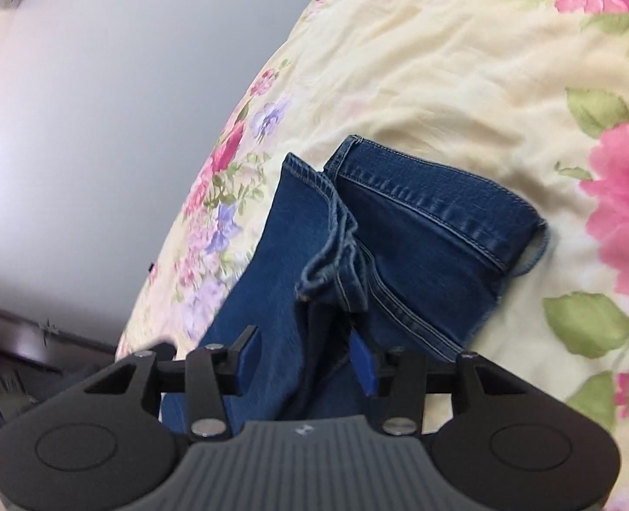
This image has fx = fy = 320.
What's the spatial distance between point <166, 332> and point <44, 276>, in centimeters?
216.3 cm

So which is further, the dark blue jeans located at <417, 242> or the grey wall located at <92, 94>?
The grey wall

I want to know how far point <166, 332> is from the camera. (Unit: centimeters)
60.4 cm

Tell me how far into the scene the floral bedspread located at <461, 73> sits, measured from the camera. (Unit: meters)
0.223 m

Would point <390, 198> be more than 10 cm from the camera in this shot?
Yes

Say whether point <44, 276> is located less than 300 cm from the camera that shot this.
Yes

